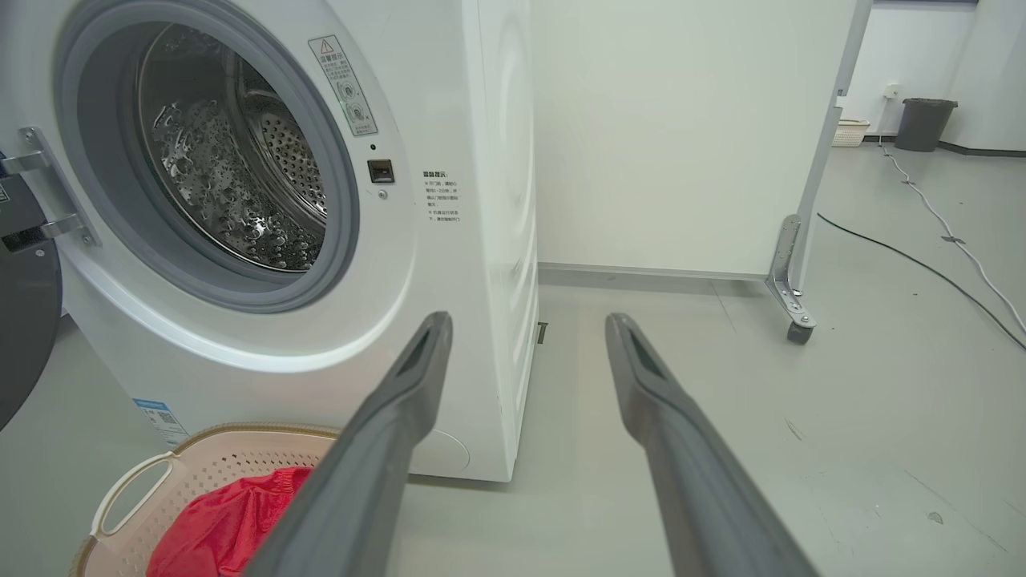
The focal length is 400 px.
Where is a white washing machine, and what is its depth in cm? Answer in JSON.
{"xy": [283, 143], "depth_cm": 70.4}
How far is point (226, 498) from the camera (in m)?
0.395
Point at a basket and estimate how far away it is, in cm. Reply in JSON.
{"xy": [240, 449], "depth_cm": 51.2}
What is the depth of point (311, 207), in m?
0.755
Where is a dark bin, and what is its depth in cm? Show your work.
Pixel: (927, 113)
Opposite edges: (901, 119), (943, 128)
Apparent span = √((943 - 901)² + (128 - 119)²) = 43 px
Actual span ≈ 24.7 cm
Depth = focal length · actual span / apparent span = 400 · 24.7 / 43 = 229.8 cm
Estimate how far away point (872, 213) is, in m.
1.413
